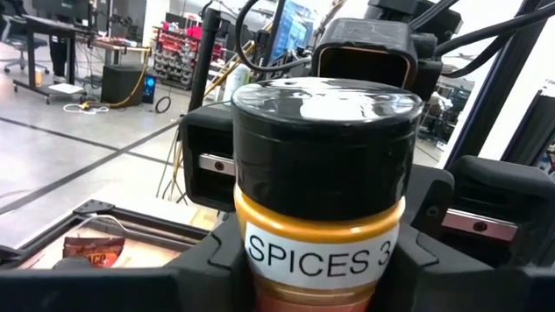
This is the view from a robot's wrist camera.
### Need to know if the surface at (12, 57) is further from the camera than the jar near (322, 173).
yes

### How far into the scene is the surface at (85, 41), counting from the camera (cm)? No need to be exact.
about 386 centimetres

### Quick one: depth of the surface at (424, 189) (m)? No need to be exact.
about 0.12 metres

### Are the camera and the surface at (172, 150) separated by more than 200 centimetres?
yes

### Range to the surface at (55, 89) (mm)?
about 3780 millimetres

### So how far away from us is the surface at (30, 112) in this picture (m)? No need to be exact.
about 3.34 metres

